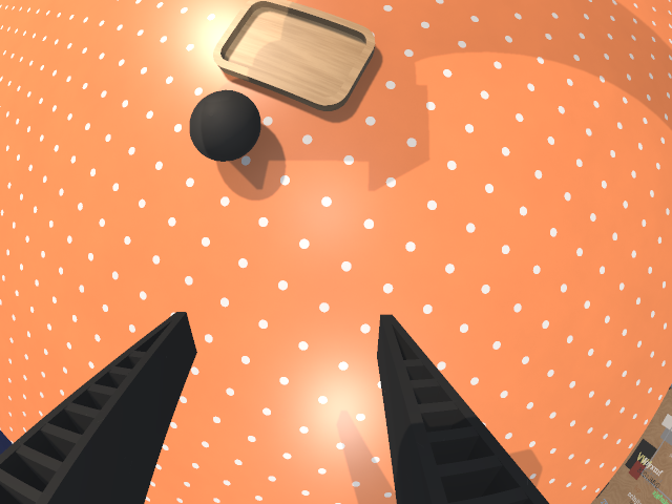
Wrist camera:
the ball seen at (225,125) observed depth ... 16.0 cm
the spot at pixel (176,51) depth from viewpoint ... 19.8 cm
the spot at pixel (613,92) camera distance ... 18.7 cm
